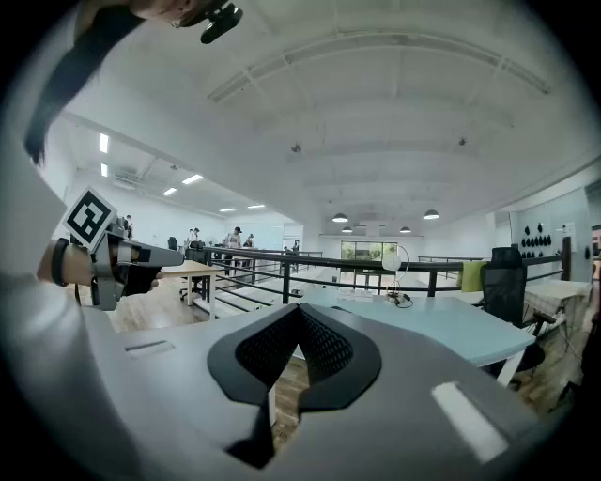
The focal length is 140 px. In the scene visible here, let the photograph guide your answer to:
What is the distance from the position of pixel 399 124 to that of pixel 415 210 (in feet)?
15.98

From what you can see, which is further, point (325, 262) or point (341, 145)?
point (341, 145)

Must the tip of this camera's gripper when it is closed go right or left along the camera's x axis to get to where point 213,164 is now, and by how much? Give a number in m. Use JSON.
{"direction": "left", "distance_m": 1.520}

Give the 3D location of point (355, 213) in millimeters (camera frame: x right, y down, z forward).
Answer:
(2713, -1044, 6749)

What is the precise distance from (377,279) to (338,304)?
8000 millimetres

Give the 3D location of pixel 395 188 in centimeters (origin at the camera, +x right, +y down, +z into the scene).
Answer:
(337.3, -164.8, 434.9)

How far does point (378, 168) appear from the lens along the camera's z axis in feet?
12.12

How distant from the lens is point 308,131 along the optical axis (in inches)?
104.21

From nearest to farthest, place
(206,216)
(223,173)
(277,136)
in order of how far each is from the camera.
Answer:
(223,173), (277,136), (206,216)

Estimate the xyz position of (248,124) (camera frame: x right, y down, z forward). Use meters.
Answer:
(-1.102, -2.303, 2.408)

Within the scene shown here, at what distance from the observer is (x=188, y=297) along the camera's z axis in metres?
1.81

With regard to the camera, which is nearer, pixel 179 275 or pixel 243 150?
pixel 179 275

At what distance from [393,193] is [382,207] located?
3.730 ft

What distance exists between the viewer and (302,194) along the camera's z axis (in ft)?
17.04

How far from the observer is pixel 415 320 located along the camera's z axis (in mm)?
527

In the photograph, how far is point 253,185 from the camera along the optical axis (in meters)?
3.05

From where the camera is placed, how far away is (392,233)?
6.58 metres

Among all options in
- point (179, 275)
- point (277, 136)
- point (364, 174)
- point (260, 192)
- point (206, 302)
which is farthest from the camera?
point (364, 174)

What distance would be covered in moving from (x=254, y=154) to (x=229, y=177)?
0.85 meters

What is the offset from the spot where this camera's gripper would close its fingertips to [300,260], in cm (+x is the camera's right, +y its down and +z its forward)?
(-0.4, 20.4, 126.5)

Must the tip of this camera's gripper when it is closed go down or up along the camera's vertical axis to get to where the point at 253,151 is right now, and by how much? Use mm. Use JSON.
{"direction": "up", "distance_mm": 1889}

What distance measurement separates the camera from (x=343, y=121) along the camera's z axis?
7.759ft

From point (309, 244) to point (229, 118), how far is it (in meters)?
5.69

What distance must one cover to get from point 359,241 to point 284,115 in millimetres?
6657

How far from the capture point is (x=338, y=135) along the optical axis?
109.65 inches

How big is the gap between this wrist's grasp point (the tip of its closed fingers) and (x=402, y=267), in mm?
1100

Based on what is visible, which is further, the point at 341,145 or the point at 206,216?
the point at 206,216
